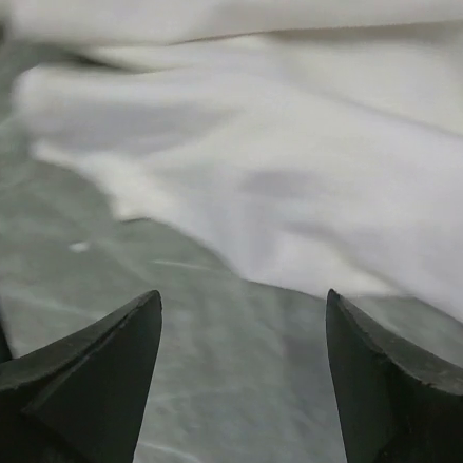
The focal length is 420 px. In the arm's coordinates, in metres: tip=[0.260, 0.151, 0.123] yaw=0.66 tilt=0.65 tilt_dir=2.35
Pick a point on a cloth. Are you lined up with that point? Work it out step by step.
Cloth: pixel (359, 148)
Spot straight below the gripper: (265, 239)
Offset right in the picture ≈ 0.054 m
Offset up in the picture ≈ 0.055 m
Picture right, in the arm's axes = (cos(yaw), sin(yaw)) = (cos(0.66), sin(0.66)) = (0.790, 0.613)
Picture up, in the arm's axes = (-sin(yaw), cos(yaw)) = (-0.613, 0.790)
Move = offset right · picture right + offset up · picture up = 0.054 · (0.790, 0.613) + 0.055 · (-0.613, 0.790) = (0.009, 0.077) m
Goal = tip + move = (0.260, 0.151) + (0.009, 0.077) = (0.269, 0.228) m
Distance to move = √(0.009² + 0.077²) = 0.078 m
Lined up (within 0.02 m)? 0.078 ≥ 0.02, so no
